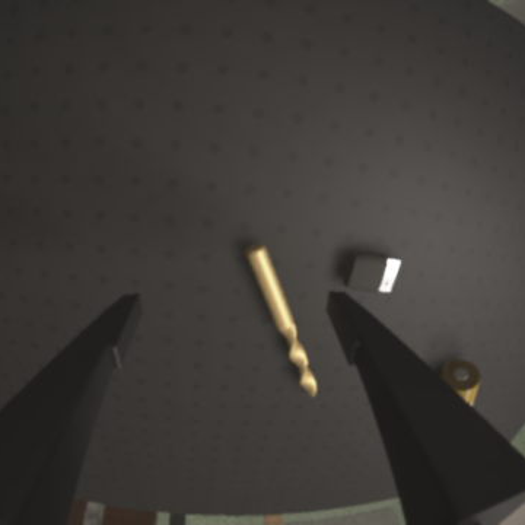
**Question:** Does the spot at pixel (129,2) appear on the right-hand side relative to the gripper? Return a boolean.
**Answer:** False

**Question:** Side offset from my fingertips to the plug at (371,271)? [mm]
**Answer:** 75 millimeters to the right

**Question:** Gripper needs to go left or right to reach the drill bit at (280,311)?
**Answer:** Right

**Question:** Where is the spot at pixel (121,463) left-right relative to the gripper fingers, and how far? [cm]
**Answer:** 9.9 centimeters to the left

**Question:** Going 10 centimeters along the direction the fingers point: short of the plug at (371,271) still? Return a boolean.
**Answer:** False

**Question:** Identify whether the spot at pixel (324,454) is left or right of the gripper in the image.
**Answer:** Right

